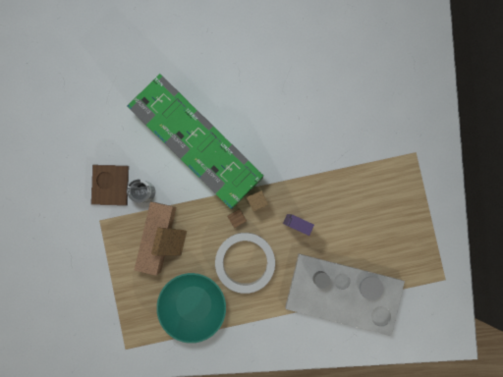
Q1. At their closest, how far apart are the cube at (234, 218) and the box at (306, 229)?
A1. 63 mm

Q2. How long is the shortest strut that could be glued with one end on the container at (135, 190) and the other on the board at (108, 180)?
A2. 10 mm

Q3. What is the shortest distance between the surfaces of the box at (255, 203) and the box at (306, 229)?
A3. 38 mm

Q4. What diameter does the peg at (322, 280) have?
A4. 26 mm

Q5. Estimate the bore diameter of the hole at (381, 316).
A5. 34 mm

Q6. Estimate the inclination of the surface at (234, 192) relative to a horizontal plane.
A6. 0°

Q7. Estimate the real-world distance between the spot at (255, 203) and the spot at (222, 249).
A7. 107 mm

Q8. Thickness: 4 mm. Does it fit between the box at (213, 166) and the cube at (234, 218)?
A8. Yes

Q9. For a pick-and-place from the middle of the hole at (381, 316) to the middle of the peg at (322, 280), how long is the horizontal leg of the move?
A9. 121 mm

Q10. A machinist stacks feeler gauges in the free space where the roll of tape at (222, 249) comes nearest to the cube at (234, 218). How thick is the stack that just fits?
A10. 11 mm

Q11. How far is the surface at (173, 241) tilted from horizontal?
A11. 67°

